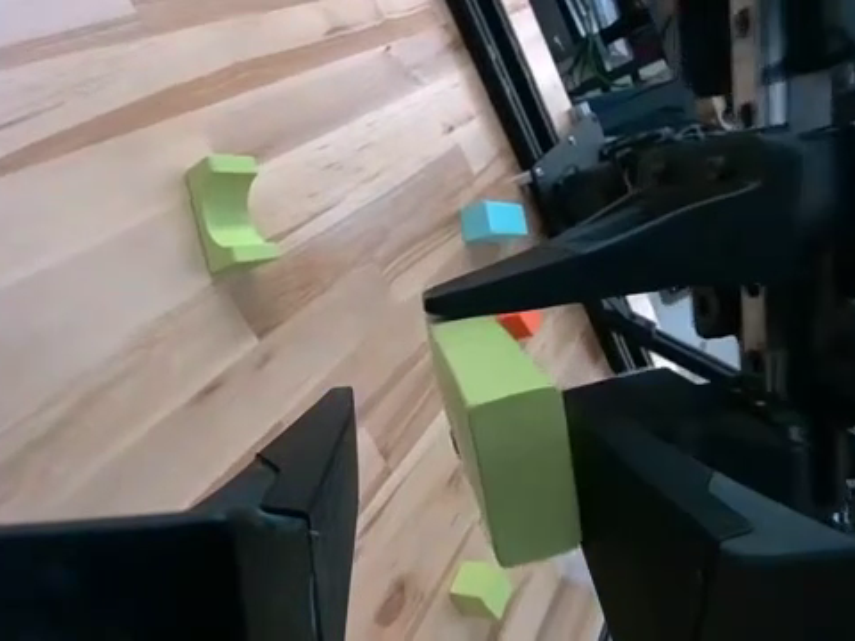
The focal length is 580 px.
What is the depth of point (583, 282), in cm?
13.1
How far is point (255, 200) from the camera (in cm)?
36.3
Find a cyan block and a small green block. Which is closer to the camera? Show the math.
Cyan block: at (494, 221), depth ≈ 50.9 cm
Small green block: at (481, 586), depth ≈ 42.4 cm
Depths: 42.4 < 50.9
Closer to the camera: small green block
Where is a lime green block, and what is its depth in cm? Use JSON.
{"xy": [501, 397], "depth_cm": 9.0}
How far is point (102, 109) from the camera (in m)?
0.301
